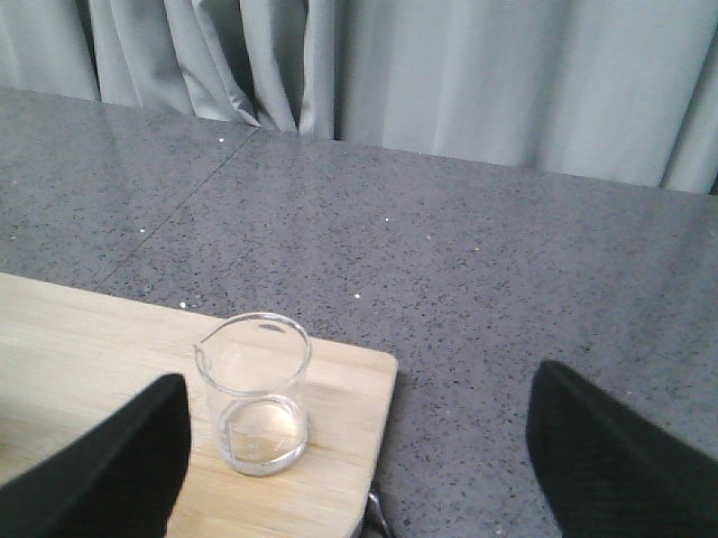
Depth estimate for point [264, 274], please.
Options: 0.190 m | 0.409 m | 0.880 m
0.409 m

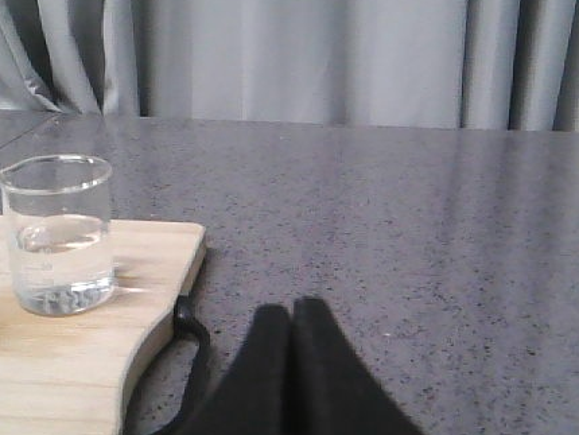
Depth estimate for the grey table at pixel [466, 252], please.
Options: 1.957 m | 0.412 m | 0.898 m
0.412 m

